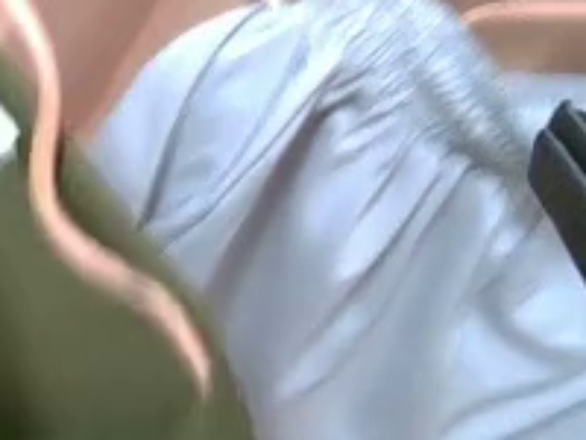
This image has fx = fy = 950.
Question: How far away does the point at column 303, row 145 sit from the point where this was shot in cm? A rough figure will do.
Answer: 41cm, roughly.

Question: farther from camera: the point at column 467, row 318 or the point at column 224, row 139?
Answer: That's the point at column 467, row 318.

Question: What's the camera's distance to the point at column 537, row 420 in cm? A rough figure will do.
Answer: Roughly 60cm from the viewpoint.

